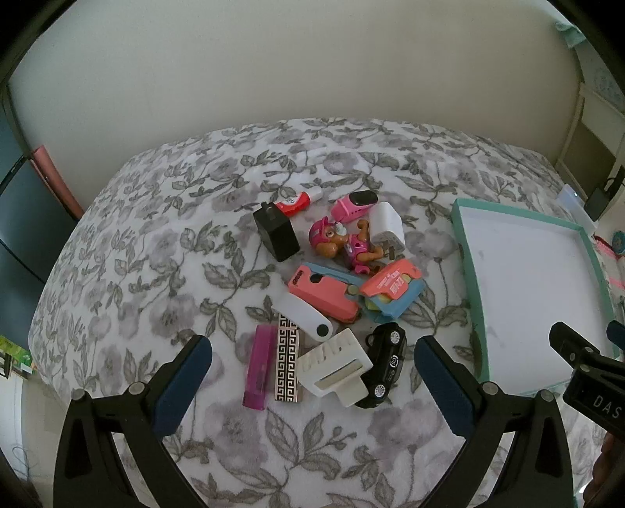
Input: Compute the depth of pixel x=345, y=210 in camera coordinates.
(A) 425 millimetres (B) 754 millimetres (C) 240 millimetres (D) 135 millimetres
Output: C
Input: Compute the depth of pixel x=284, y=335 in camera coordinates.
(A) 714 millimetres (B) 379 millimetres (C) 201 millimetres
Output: C
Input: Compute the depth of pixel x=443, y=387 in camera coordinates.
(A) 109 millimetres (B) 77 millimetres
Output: B
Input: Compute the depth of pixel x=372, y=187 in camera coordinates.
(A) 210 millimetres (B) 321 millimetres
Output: B
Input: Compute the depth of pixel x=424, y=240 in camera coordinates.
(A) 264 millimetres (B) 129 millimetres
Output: A
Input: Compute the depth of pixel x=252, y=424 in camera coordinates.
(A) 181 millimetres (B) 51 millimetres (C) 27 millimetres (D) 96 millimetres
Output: A
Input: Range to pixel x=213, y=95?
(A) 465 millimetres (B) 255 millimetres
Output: A
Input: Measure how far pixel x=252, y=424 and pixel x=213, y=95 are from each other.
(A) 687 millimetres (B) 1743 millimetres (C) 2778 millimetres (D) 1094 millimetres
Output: A
